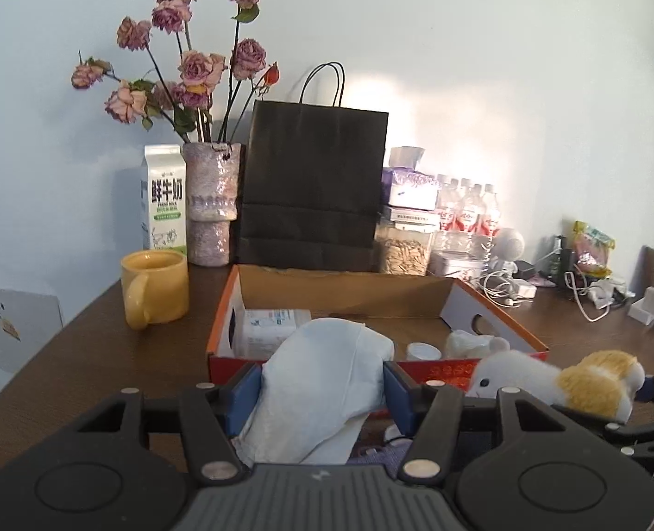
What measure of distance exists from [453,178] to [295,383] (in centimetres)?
71.7

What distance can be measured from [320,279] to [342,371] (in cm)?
33.6

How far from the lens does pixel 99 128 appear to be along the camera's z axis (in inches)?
25.21

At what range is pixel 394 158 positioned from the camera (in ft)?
2.25

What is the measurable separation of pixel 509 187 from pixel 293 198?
21.22 inches

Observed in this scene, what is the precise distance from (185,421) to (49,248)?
94.8 centimetres

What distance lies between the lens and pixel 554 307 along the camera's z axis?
0.63m

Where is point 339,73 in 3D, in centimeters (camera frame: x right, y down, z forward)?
(2.7, -39.9, 64.0)

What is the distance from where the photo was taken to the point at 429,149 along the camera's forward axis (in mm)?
725

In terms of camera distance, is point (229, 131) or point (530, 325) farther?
point (229, 131)

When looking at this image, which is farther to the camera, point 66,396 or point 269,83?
point 269,83

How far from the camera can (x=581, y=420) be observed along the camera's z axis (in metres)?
0.13

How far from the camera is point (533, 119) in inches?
28.19

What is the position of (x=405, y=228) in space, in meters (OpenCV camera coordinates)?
(0.146, -0.068, 0.628)

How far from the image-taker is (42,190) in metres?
0.66

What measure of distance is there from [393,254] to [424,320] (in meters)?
0.19

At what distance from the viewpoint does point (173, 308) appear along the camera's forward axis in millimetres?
422

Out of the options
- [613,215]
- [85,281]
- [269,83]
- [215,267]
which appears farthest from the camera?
[613,215]

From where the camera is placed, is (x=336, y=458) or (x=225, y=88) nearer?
(x=336, y=458)

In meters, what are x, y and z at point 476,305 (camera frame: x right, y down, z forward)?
(0.204, 0.052, 0.439)

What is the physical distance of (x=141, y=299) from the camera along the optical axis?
35.7cm

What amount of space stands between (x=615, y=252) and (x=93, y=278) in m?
1.55

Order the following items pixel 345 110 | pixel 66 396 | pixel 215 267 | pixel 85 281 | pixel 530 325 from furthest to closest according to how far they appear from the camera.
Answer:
pixel 85 281 > pixel 215 267 > pixel 345 110 > pixel 530 325 > pixel 66 396
